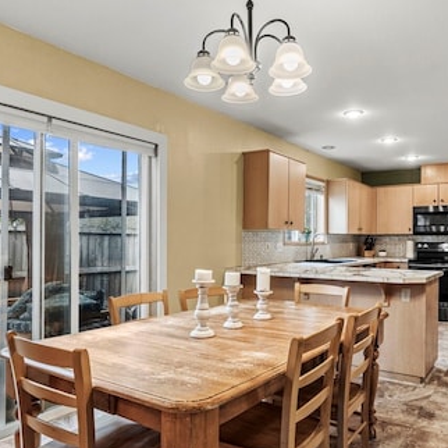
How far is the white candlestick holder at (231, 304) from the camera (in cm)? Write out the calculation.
Edge pixels: (233, 285), (233, 329)
Actual size ≈ 23.0 cm
Size in pixels = 329 - 285 = 44 px
Focal length ≈ 430 px
Depth = focal length · actual size / size in pixels = 430 · 23.0 / 44 = 224.8 cm
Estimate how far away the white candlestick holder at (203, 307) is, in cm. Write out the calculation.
Edge pixels: (202, 281), (202, 339)
Actual size ≈ 26.7 cm
Size in pixels = 339 - 281 = 58 px
Depth = focal length · actual size / size in pixels = 430 · 26.7 / 58 = 197.9 cm
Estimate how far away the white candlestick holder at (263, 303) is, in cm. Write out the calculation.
Edge pixels: (262, 290), (262, 320)
Actual size ≈ 17.0 cm
Size in pixels = 320 - 290 = 30 px
Depth = focal length · actual size / size in pixels = 430 · 17.0 / 30 = 243.7 cm
